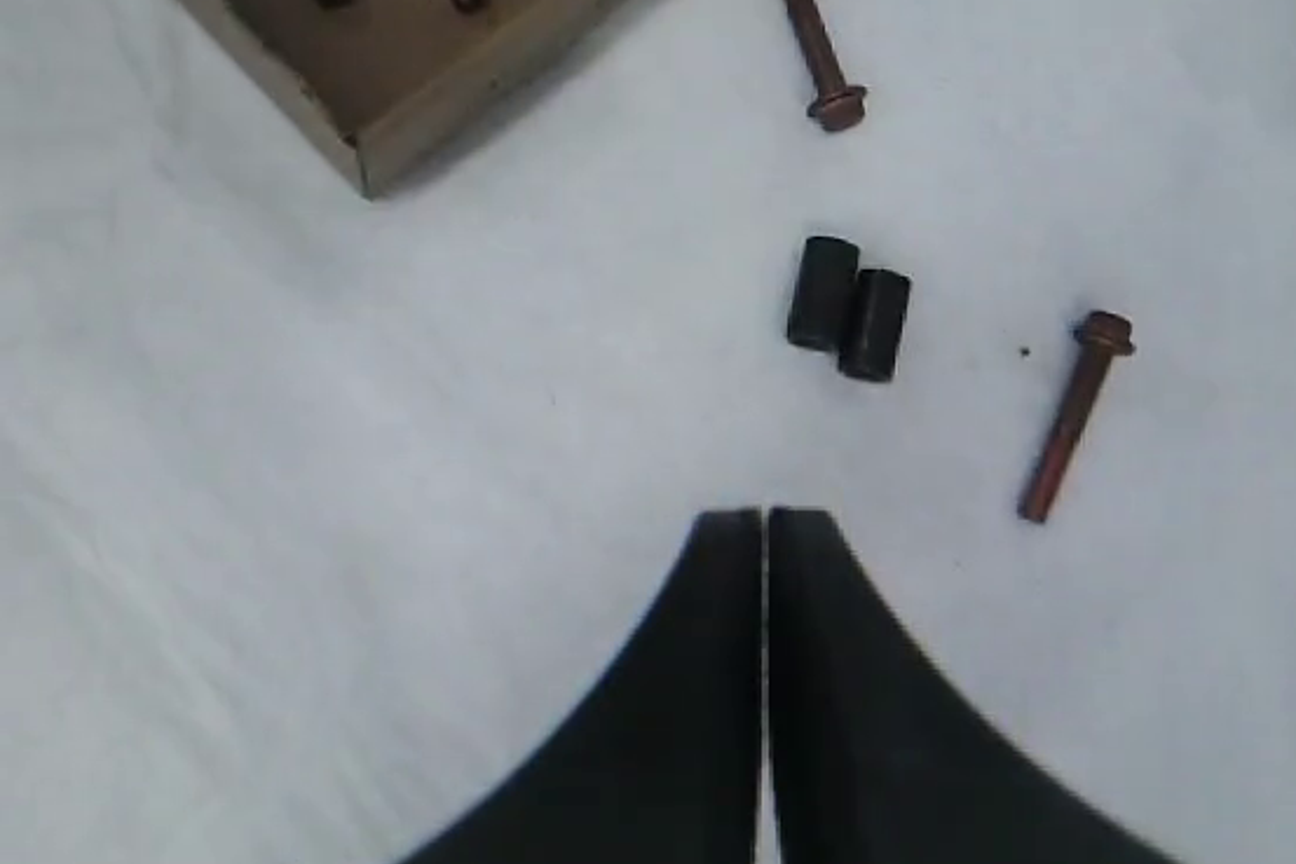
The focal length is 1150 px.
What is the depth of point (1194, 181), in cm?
40.9
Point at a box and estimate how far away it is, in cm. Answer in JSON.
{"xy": [383, 78], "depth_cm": 33.7}
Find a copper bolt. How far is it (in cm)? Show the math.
Pixel: (1102, 338)
Edges: (1022, 498), (1117, 315)
Size in the image = √((1117 - 1022)² + (498 - 315)²) = 206 px
Actual size ≈ 6.7 cm
Distance from the camera = focal length × actual size / size in the image = 1150 × 6.7 / 206 = 37.4 cm
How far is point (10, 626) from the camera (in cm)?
29.2
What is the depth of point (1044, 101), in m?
0.40
